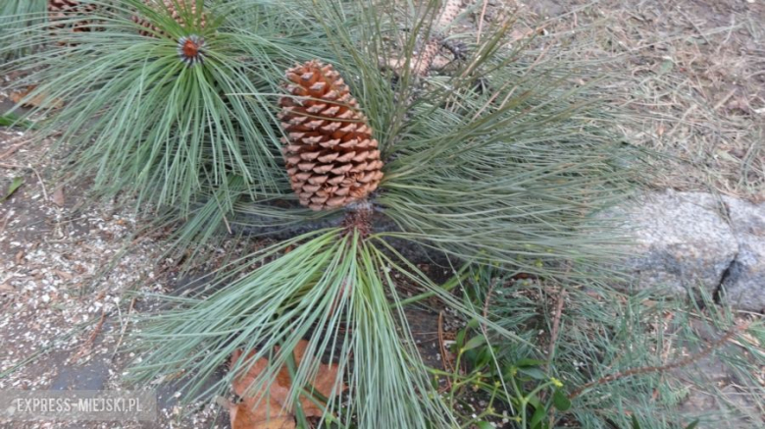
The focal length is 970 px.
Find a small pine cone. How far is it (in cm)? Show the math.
Location: (328, 139)
Edges: (306, 63), (343, 204)
Apparent size = sqrt((343 - 306)^2 + (204 - 63)^2) = 146 px
Actual size: about 13.5 cm
Distance from the camera = focal length * actual size / apparent size = 970 * 13.5 / 146 = 89.7 cm
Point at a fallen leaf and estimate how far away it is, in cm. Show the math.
Location: (281, 385)
Edges: (231, 386), (343, 385)
Apparent size = sqrt((343 - 231)^2 + (386 - 385)^2) = 112 px
Actual size: about 11.2 cm
Distance from the camera = focal length * actual size / apparent size = 970 * 11.2 / 112 = 97.0 cm
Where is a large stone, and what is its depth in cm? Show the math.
Location: (678, 241)
Edges: (613, 213), (731, 261)
Apparent size = sqrt((731 - 613)^2 + (261 - 213)^2) = 127 px
Actual size: about 15.8 cm
Distance from the camera = focal length * actual size / apparent size = 970 * 15.8 / 127 = 120.7 cm
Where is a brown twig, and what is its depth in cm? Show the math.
Location: (663, 367)
Edges: (569, 397), (749, 324)
Apparent size = sqrt((749 - 569)^2 + (397 - 324)^2) = 194 px
Actual size: about 18.6 cm
Distance from the camera = focal length * actual size / apparent size = 970 * 18.6 / 194 = 93.0 cm
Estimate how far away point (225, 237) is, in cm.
107.3
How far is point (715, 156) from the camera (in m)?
1.342
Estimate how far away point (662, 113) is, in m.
1.365
